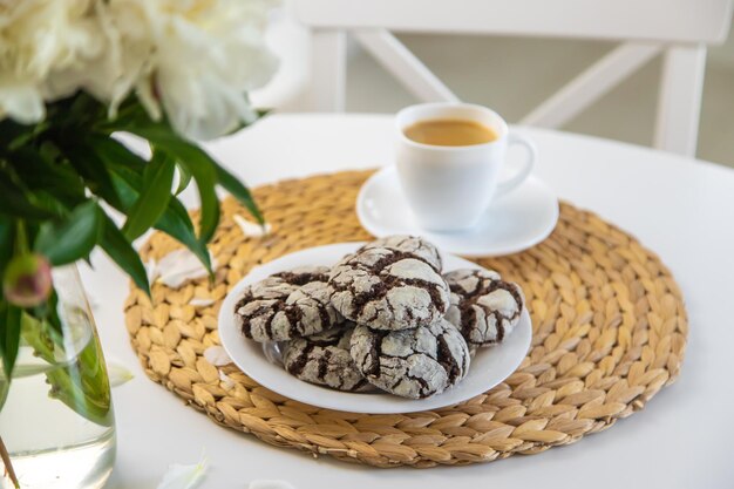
distance from the white coffee cup at (455, 168) to the stack of cookies at (382, 318) is roughly 24.6 cm
The camera's distance to the chocolate crinkle cookie at (412, 358) comes out to 91.9 cm.
The depth of the white coffee cup at (455, 168) minus the depth of the stack of cookies at (382, 318) comes out to 21.9 cm.
The camera's distance to the white ceramic plate at (365, 402) comes out to 92.2 cm.
